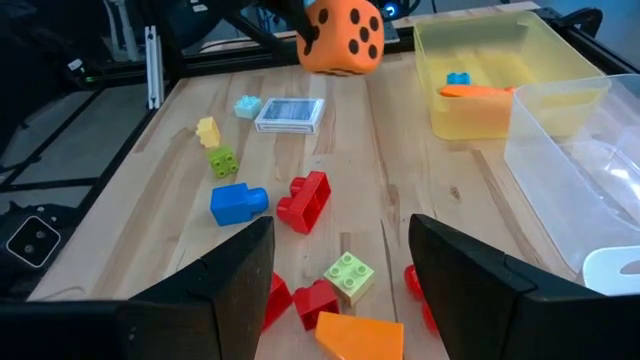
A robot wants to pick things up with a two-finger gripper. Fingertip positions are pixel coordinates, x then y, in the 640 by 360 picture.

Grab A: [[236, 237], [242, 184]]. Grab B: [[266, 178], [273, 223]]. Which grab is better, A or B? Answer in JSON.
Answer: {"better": "A", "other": "blocked"}

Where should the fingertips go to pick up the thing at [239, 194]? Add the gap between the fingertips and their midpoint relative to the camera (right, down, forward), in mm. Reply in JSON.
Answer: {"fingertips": [[206, 213], [283, 200]], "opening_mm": 89, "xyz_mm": [-84, 32, 370]}

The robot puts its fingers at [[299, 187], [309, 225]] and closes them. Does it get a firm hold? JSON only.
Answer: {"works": false, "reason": "finger_hits_object"}

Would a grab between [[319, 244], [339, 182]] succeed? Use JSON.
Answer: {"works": false, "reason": "slips"}

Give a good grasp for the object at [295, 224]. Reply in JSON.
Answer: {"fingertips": [[291, 238], [332, 181]]}

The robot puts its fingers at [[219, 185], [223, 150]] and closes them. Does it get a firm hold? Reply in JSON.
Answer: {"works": true}

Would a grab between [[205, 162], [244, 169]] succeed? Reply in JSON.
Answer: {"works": true}

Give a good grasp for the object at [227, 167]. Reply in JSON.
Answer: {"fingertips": [[205, 173], [243, 158]]}

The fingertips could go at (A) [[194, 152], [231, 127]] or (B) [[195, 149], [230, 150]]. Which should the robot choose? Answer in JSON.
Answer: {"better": "A", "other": "misses"}

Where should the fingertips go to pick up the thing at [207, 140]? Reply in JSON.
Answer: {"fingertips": [[196, 139], [225, 136]]}

